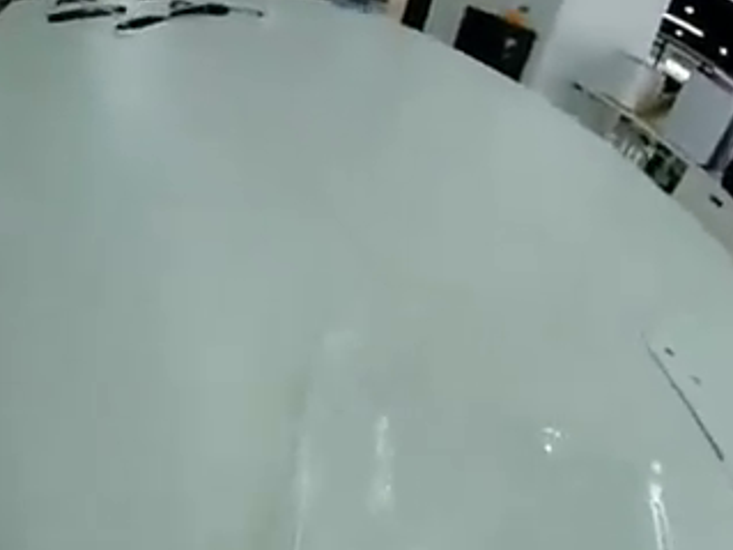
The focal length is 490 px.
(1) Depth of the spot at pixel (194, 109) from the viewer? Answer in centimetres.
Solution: 43.0
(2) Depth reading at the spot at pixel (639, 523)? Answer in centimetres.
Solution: 21.1
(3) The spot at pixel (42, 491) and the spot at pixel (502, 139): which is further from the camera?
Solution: spot at pixel (502, 139)
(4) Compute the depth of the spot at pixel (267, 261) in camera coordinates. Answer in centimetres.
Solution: 27.5
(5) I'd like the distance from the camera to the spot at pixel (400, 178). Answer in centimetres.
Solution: 42.3
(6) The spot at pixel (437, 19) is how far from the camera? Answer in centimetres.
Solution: 311.3
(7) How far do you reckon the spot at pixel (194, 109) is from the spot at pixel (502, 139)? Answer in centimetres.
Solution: 41.8
